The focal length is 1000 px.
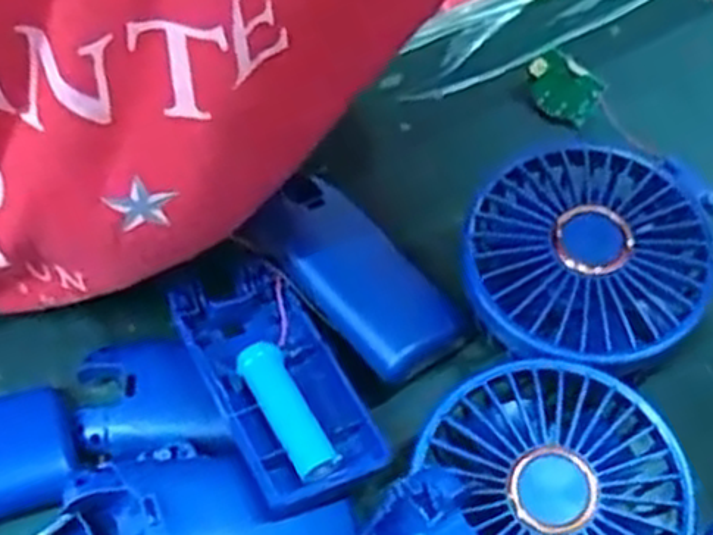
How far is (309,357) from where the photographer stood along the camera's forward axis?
13.92 inches

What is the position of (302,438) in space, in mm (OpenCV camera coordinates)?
(-18, 57, 330)

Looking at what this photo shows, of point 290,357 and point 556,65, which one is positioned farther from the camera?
point 556,65

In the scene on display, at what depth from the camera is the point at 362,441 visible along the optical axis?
1.098ft

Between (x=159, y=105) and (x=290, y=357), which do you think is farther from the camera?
(x=290, y=357)

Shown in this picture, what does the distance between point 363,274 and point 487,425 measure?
81 millimetres

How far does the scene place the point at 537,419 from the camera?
0.321 metres

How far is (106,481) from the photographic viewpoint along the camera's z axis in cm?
30.3

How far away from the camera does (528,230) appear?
1.160 ft

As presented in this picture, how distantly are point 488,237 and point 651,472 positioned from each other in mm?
98

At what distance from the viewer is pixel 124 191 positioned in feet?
0.915

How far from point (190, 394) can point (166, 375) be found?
12 millimetres

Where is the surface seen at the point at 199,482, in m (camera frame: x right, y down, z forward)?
(-0.050, 0.069, 0.321)

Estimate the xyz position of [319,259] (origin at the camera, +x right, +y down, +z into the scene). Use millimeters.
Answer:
(-14, -3, 373)

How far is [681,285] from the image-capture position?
0.347m

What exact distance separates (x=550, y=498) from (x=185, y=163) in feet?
0.489

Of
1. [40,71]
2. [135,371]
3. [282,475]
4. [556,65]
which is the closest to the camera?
[40,71]

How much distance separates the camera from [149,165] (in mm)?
275

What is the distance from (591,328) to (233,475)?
0.130 meters

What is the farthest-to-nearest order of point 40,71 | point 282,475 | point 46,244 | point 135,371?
point 135,371 > point 282,475 > point 46,244 > point 40,71

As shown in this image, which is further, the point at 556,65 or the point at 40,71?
the point at 556,65

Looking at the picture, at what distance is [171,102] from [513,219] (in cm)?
14.3

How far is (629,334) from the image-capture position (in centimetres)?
33.7
